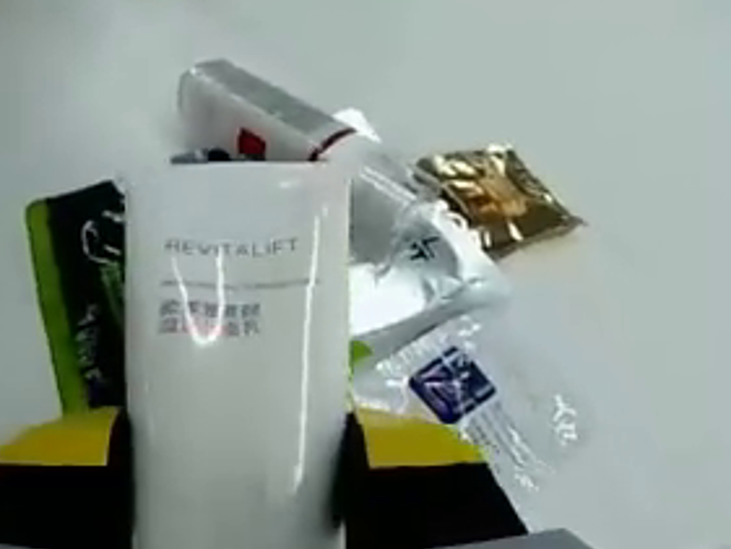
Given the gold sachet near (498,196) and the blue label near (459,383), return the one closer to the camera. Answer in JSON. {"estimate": "blue label"}
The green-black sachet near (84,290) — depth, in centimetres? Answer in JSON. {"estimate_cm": 17.9}
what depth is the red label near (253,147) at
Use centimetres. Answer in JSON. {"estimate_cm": 21.1}
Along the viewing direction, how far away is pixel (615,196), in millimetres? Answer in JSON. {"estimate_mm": 256}
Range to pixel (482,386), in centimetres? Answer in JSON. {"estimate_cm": 18.2}
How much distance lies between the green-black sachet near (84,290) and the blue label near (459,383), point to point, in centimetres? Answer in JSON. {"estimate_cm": 13.4}
